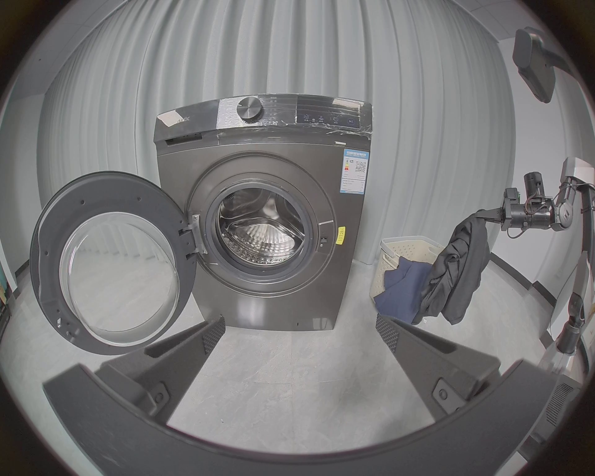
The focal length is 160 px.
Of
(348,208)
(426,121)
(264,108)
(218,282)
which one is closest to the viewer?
(264,108)

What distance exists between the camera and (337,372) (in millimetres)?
492

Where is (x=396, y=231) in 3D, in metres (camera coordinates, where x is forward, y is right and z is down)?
(1.042, 0.709, -0.042)

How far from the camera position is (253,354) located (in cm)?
54.8

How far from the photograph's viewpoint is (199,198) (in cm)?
41.1

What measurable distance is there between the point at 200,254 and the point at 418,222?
1.35 metres

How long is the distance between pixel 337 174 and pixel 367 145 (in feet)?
0.35

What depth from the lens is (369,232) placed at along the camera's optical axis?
1.06 meters

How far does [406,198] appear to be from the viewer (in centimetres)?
93.4

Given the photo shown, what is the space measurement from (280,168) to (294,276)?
33.3 cm

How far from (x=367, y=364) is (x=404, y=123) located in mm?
1301

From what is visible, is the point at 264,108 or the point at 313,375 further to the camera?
the point at 313,375

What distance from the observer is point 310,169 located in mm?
372

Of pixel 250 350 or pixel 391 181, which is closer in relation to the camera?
pixel 250 350

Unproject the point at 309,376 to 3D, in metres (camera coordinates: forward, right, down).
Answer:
(0.478, 0.045, 0.515)

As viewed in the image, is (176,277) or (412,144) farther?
(412,144)

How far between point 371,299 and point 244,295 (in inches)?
27.52

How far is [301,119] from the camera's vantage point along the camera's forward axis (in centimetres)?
31.4

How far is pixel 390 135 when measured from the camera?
0.77m

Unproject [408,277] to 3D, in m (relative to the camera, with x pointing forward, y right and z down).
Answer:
(0.546, 0.435, 0.159)

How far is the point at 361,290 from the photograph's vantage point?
0.92 meters

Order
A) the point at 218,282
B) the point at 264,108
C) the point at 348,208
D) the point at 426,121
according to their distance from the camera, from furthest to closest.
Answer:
the point at 426,121
the point at 218,282
the point at 348,208
the point at 264,108

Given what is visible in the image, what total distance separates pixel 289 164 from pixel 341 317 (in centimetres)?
72.4
